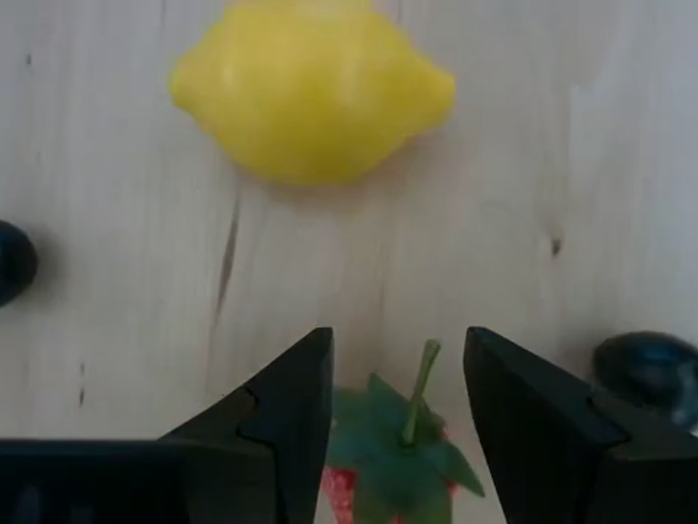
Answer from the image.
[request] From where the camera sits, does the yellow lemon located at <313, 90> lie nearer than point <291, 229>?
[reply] yes
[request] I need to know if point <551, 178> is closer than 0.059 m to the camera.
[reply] no
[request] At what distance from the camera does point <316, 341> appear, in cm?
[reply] Looks like 9.5 cm.
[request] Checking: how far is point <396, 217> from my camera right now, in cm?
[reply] Somewhere near 12.3 cm.
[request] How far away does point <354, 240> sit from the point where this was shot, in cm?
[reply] Estimated at 12.4 cm.
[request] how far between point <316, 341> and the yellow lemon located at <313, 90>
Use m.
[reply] It's about 0.051 m.
